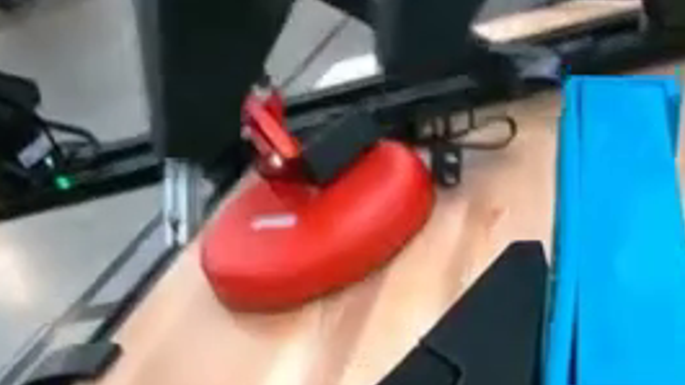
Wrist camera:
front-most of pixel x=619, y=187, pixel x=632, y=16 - pixel x=619, y=187
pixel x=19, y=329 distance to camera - 2.636 metres
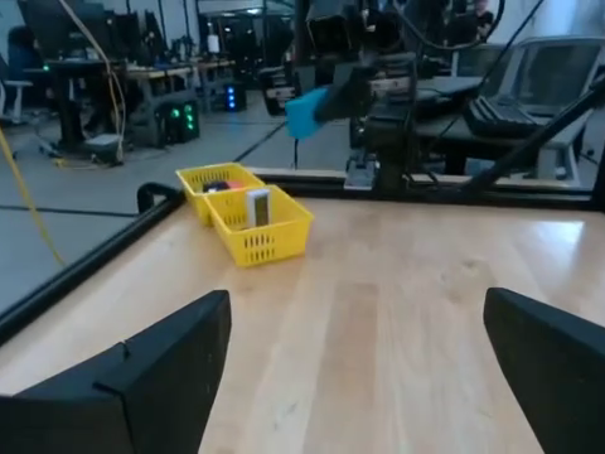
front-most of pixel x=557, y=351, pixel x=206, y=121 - pixel x=557, y=351
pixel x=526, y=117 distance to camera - 0.900 metres
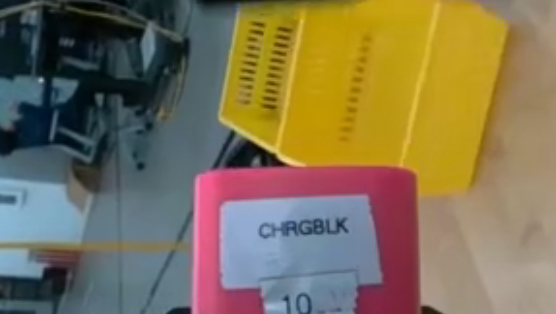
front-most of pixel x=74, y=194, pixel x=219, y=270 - pixel x=219, y=270
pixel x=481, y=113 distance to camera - 0.335 metres
